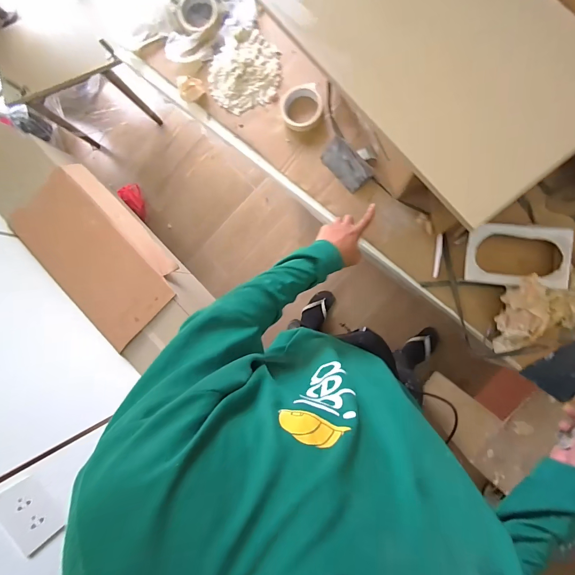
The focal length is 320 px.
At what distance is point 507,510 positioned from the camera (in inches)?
18.26

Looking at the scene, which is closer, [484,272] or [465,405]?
[484,272]

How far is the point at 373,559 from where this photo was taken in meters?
0.19

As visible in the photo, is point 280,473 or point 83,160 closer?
point 280,473

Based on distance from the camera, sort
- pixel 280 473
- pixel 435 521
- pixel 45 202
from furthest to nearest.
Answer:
pixel 45 202, pixel 435 521, pixel 280 473

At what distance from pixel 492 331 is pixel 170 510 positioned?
71.6cm

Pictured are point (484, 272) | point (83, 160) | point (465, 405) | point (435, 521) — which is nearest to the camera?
point (435, 521)

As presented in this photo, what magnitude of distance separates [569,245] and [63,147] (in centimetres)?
219.1

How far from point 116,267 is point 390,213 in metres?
0.88

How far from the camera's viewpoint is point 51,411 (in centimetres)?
77.9

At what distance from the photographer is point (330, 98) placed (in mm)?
743

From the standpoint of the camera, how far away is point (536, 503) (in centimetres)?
45.3

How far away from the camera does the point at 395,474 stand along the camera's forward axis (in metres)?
0.28

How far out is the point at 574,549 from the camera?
0.76m

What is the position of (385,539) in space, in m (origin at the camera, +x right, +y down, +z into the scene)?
(0.064, 0.165, 0.211)

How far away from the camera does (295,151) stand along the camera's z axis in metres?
0.77

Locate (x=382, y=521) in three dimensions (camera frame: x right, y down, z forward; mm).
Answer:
(65, 161, 223)

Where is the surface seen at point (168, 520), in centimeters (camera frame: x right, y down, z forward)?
(-6.4, 12.4, 17.2)

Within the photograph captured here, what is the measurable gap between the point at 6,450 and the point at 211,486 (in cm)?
72.2

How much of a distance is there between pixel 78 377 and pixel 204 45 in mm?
937

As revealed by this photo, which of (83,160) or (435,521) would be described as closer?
(435,521)

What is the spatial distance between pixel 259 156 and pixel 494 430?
37.00 inches

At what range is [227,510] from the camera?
188 millimetres
